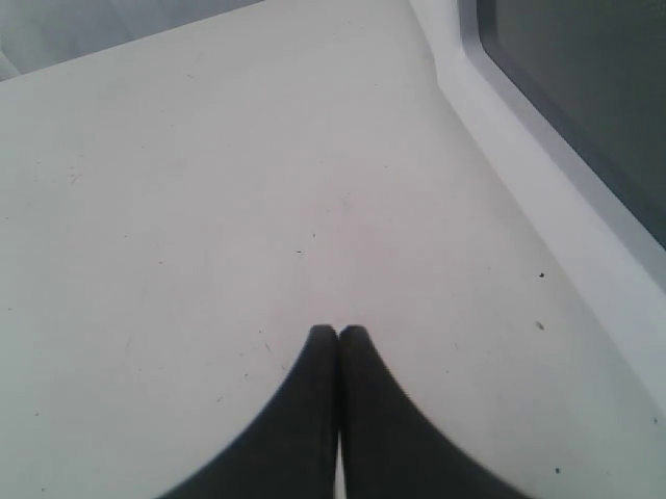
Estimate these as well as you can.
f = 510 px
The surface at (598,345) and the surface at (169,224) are 245 mm apart.
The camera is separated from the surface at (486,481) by 62 mm.
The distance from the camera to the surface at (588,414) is 180 mm.
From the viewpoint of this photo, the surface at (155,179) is 366 mm away.
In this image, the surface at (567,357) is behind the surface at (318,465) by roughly 131 mm.
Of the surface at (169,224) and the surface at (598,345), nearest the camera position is the surface at (598,345).
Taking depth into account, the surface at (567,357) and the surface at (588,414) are 23 mm apart.
